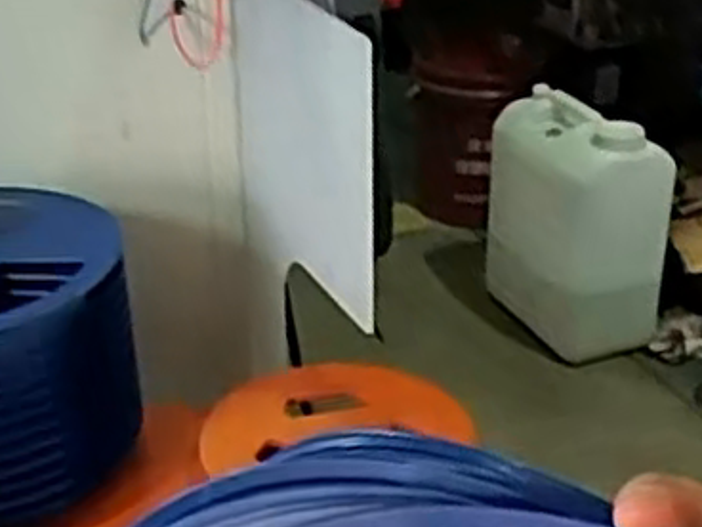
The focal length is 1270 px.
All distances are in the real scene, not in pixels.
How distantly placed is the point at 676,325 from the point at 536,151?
383mm

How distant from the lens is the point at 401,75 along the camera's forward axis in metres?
2.479

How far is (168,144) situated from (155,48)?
5.11 inches

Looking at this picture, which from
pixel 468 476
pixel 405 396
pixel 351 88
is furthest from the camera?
pixel 405 396

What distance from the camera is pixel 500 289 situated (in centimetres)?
230.4

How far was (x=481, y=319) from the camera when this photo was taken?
2.195 meters

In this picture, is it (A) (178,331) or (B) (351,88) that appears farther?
(A) (178,331)

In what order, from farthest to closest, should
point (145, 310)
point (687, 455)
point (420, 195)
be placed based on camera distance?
point (420, 195)
point (687, 455)
point (145, 310)

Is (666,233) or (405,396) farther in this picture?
(666,233)

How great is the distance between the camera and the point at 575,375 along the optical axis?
2108 mm

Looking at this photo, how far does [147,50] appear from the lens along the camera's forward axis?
131.6 cm

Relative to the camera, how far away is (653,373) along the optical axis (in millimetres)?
2148

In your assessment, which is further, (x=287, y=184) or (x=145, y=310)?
(x=145, y=310)

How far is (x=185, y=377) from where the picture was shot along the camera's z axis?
1680mm

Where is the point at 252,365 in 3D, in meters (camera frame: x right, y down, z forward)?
(-0.131, 0.136, 1.687)

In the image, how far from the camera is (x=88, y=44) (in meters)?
1.302

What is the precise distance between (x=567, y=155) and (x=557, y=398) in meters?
0.384

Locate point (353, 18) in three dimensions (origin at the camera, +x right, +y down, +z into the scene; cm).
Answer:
(0.2, -22.6, 117.1)

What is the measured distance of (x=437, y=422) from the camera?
1295 millimetres

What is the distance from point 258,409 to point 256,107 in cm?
29.5

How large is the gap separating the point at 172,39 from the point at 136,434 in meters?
0.413

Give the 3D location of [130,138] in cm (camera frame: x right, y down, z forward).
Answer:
(-24.7, -14.0, 140.8)

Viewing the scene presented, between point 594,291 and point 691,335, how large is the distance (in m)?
0.200
